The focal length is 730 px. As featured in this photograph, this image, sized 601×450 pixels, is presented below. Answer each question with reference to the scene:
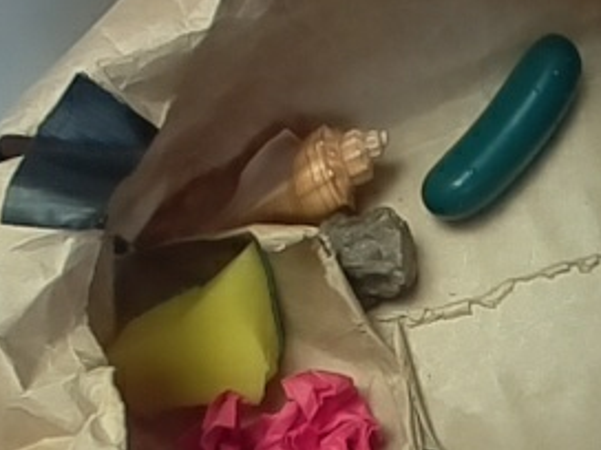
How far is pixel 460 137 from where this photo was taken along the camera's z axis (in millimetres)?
263

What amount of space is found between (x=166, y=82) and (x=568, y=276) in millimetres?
139

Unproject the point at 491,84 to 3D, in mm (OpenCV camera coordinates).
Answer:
(67, -51, 263)

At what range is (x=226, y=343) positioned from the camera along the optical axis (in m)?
0.230

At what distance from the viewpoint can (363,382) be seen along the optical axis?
243 mm

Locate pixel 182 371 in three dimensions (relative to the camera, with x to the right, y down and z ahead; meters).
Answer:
(-0.038, 0.046, 0.236)

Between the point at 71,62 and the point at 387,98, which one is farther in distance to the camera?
the point at 387,98

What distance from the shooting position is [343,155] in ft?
0.808

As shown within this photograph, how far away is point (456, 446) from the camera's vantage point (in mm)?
232

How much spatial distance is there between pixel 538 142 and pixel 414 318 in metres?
0.072

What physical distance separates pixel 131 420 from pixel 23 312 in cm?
8.8

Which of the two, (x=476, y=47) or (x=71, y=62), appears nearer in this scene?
(x=71, y=62)

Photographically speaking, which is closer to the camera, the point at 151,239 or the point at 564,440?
the point at 564,440

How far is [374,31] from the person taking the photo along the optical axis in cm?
25.6

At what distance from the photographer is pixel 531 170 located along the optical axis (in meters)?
0.251

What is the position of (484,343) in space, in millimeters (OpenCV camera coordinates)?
(61, 39, 239)

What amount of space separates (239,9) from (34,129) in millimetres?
58

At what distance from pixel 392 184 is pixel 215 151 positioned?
6.4cm

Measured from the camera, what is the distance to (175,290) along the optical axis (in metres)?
0.251

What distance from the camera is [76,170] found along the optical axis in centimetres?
18.0

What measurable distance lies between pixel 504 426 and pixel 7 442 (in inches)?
5.79
